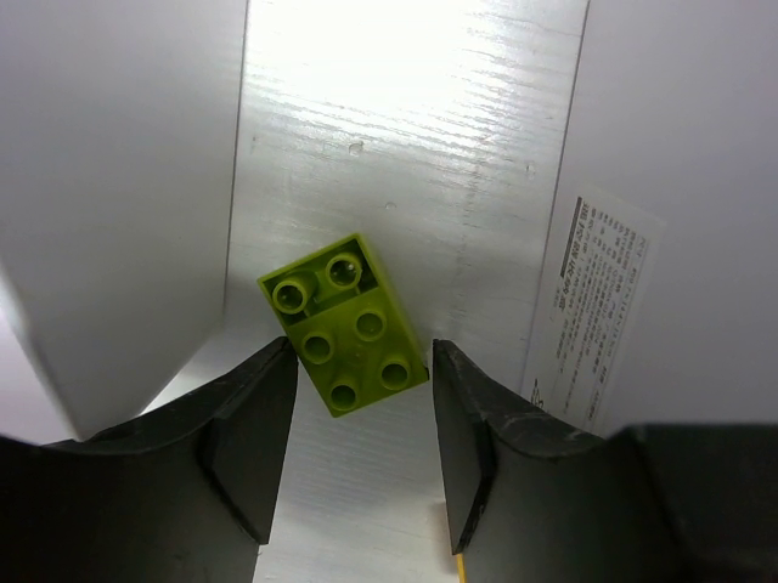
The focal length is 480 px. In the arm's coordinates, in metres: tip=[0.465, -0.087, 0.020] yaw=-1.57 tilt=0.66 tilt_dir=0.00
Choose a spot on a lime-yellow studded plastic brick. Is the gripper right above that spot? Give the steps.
Lime-yellow studded plastic brick: pixel (336, 306)
Where the gripper would land: (362, 349)
Offset right in the image: about -0.007 m
Offset up in the image: about 0.017 m
Image right, in the arm's axes = (cos(yaw), sin(yaw)) = (cos(-1.57), sin(-1.57)) = (0.001, -1.000)
Image up, in the arm's axes = (-sin(yaw), cos(yaw)) = (1.000, 0.001)
Move = offset right * image right + offset up * image up = -0.007 * (0.001, -1.000) + 0.017 * (1.000, 0.001) = (0.017, 0.007) m
Goal = tip + move = (0.465, -0.087) + (0.017, 0.007) = (0.482, -0.080) m
Length of the move = sqrt(0.017^2 + 0.007^2) = 0.018 m
Lined up (within 0.02 m)? 0.018 < 0.02, so yes
